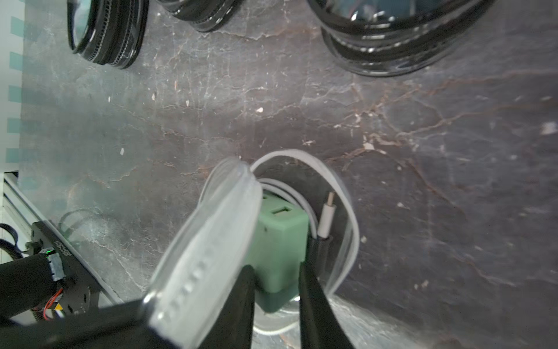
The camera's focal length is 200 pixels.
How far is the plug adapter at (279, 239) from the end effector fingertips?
about 0.023 m
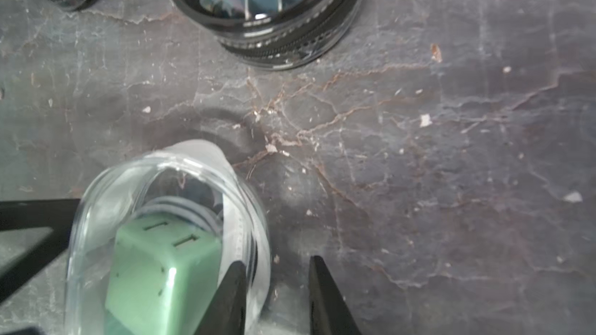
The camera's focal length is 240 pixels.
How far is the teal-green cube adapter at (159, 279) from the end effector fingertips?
about 0.043 m
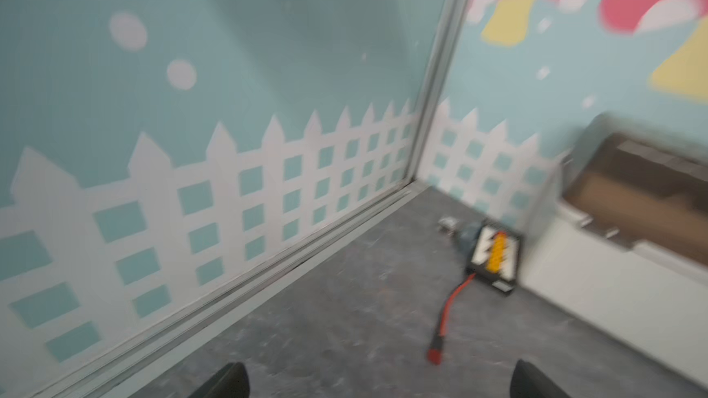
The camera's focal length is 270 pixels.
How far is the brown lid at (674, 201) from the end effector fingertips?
about 0.370 m
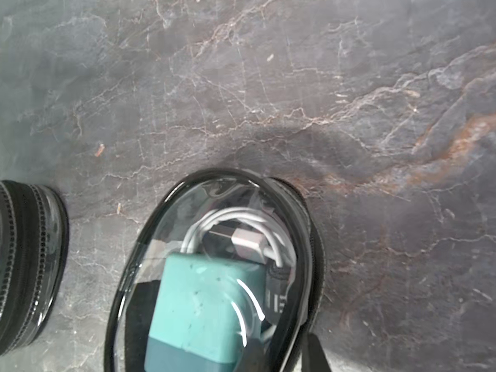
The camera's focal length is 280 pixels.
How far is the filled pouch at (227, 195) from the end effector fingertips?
about 0.059 m
